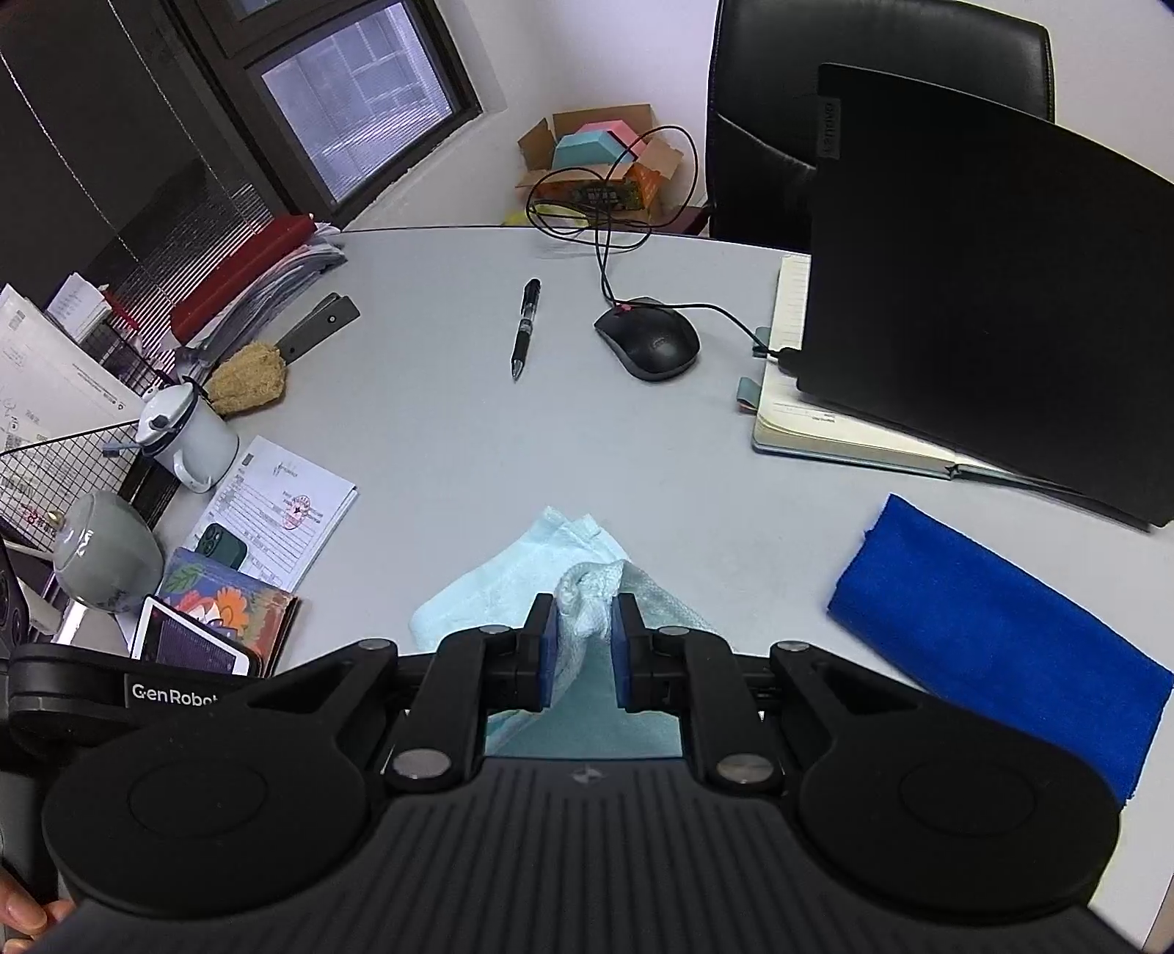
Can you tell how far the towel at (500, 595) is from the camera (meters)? 0.357
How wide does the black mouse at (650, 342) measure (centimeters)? 6.2
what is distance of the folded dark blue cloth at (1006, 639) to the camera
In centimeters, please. 22.8
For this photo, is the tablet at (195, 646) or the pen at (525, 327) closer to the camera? tablet
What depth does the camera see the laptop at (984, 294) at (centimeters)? 21.1
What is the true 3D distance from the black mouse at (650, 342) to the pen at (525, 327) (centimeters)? 13.8
